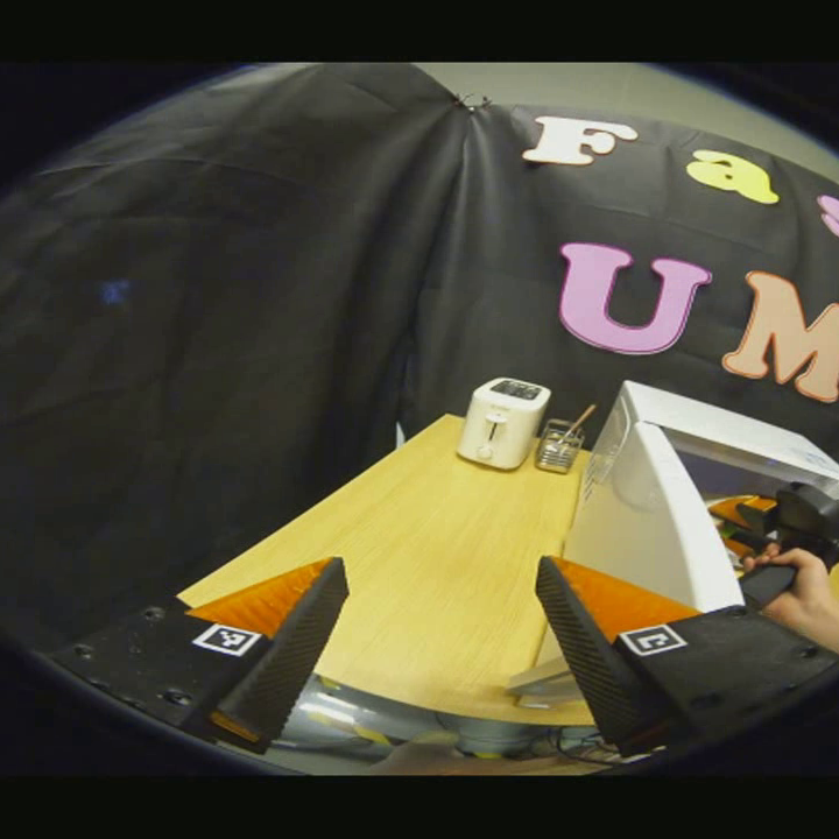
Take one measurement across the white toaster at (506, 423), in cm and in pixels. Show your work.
Real span ≈ 13.0 cm
Opposite edges: (467, 410), (536, 433)
Span in pixels = sqrt((536 - 467)^2 + (433 - 410)^2) = 73 px
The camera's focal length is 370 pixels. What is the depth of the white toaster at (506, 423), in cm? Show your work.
Depth = focal length * real span / span in pixels = 370 * 13.0 / 73 = 65.9 cm
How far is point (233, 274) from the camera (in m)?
0.42
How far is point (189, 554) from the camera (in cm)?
49.8
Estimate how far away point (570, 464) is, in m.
0.72
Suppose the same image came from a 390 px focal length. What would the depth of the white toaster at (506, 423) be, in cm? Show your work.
Depth = focal length * real span / span in pixels = 390 * 13.0 / 73 = 69.5 cm
